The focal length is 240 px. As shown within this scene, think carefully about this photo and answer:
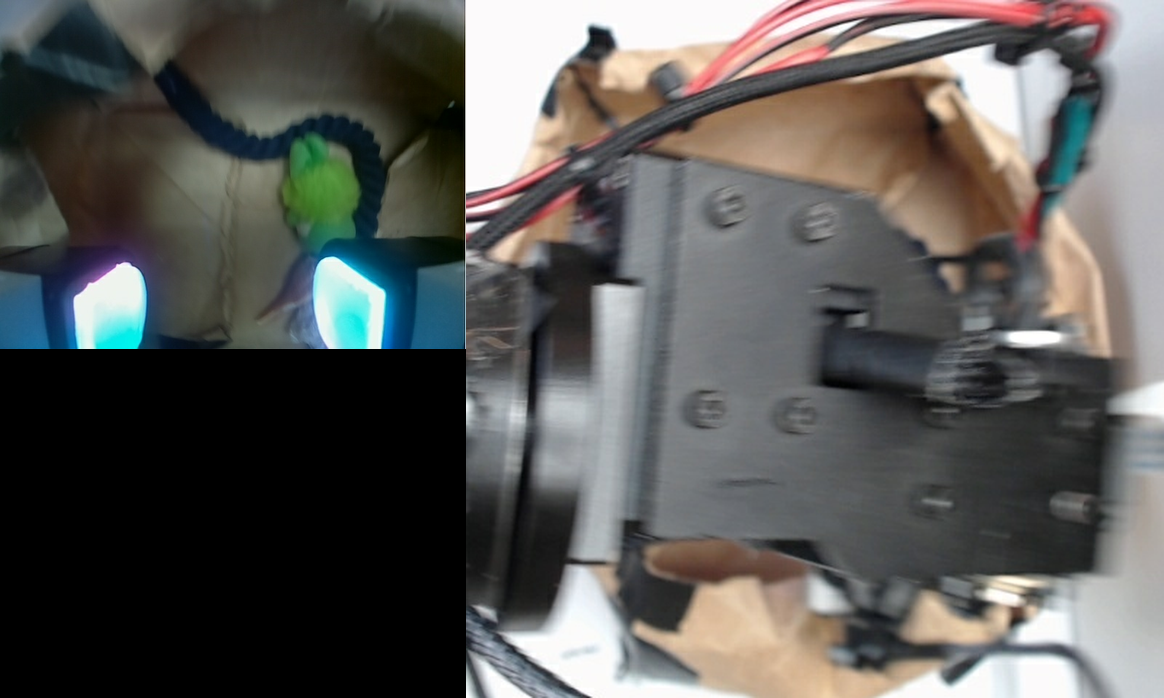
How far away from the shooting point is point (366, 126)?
172 mm

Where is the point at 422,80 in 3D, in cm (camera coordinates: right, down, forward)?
(11.7, -5.8, 14.1)

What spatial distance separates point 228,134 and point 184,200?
5.6 centimetres

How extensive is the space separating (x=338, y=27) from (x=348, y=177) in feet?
0.267

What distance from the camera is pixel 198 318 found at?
163 mm

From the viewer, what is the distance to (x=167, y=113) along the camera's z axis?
165 mm

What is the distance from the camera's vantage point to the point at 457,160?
0.167 meters

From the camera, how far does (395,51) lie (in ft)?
0.389

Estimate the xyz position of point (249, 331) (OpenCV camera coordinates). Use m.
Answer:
(0.012, 0.112, 0.166)

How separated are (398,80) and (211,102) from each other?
4.83 inches

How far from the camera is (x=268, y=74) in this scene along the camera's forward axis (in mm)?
153

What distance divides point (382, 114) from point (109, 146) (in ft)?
0.637

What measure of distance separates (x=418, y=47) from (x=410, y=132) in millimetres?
87

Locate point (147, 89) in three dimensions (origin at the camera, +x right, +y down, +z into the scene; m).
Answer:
(-0.056, -0.057, 0.155)

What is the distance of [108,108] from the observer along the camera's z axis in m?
0.158

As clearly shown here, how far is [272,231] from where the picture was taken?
6.76 inches

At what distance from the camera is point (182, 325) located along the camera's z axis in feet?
0.528

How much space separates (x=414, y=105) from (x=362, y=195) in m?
0.076
